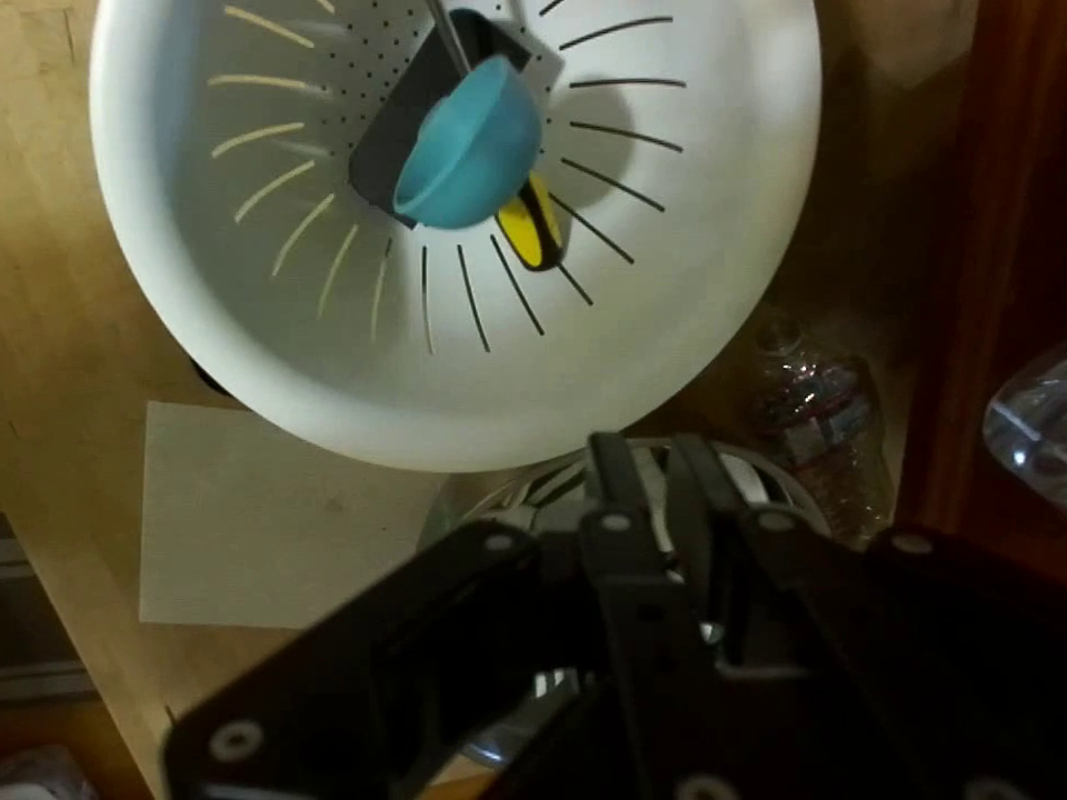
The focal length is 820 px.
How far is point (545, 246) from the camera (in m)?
0.431
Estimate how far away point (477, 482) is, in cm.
52.1
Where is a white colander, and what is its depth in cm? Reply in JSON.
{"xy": [441, 359], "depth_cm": 39.9}
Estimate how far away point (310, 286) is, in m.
0.390
